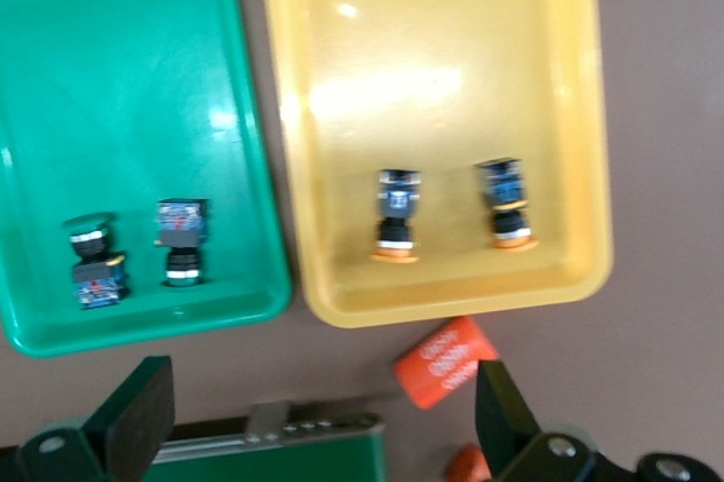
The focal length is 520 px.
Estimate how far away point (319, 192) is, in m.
0.46
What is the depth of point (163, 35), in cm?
44.5
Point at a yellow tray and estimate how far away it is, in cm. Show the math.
Pixel: (436, 52)
Edge pixels: (285, 133), (601, 96)
Apparent size = sqrt((601 - 285)^2 + (133 - 96)^2) = 318 px
Actual size: about 26.6 cm
Distance = focal length * actual size / apparent size = 520 * 26.6 / 318 = 43.5 cm
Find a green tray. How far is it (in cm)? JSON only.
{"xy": [91, 63], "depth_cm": 44.7}
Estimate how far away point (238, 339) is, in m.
0.48
